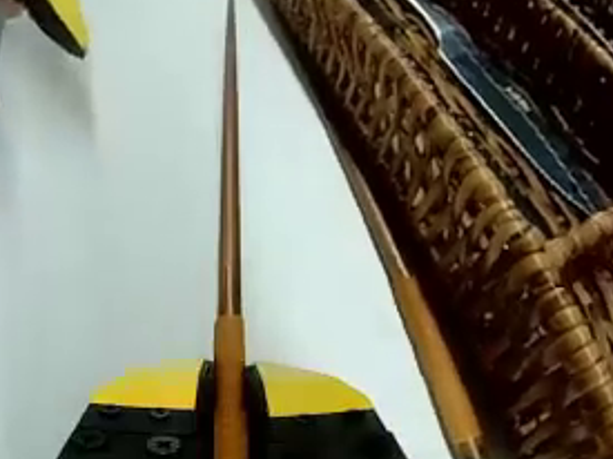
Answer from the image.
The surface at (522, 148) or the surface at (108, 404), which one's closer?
The surface at (108, 404).
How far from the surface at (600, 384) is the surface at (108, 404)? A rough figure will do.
Around 10 cm.
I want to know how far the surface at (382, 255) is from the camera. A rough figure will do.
Around 16 cm.
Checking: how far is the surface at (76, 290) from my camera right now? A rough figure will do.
Around 15 cm.
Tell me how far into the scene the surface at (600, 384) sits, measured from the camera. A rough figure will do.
Around 8 cm.
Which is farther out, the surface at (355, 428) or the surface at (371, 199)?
The surface at (371, 199).
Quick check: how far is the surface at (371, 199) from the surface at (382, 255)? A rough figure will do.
Around 2 cm.
